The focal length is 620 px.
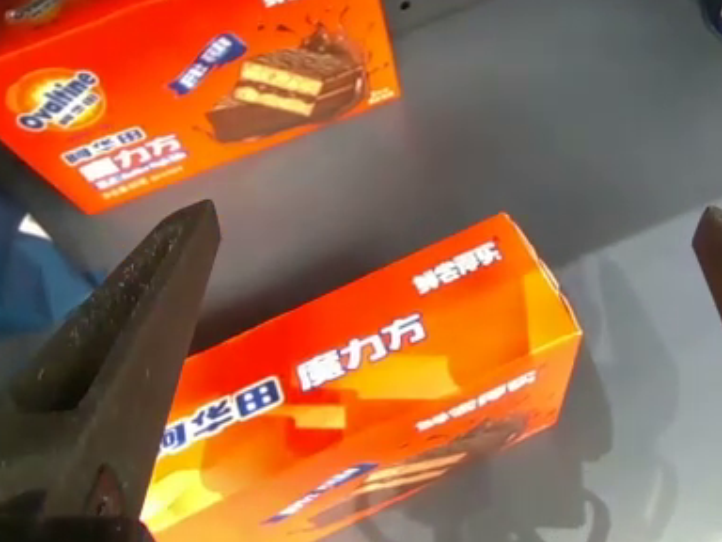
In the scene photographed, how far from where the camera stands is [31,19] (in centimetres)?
24.6

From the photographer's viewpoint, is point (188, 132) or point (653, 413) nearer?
point (653, 413)

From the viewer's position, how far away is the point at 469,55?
32.0 centimetres

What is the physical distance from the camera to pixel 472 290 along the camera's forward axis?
154 mm

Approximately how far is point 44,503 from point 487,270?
0.362ft

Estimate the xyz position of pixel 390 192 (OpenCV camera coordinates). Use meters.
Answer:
(0.014, -0.037, 0.292)

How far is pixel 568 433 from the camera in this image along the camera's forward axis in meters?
0.230

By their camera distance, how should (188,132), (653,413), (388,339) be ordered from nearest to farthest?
1. (388,339)
2. (653,413)
3. (188,132)

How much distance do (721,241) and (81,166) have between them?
27.2 centimetres

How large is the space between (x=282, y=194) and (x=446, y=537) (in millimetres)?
169

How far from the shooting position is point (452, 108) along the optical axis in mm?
307

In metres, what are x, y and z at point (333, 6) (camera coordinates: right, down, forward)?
(-0.011, -0.110, 0.259)

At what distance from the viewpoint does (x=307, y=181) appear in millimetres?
304

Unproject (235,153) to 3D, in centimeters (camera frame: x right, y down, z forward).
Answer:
(-6.1, -5.9, 31.4)

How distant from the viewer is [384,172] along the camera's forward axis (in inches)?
11.71

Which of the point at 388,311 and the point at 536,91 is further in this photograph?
the point at 536,91

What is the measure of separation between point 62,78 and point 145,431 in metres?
0.205

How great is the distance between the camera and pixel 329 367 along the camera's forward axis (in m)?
0.151

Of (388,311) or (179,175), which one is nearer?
(388,311)

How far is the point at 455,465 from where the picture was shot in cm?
21.8

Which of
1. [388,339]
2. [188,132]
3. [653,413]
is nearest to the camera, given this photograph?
[388,339]

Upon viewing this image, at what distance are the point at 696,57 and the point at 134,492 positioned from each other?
0.315 meters
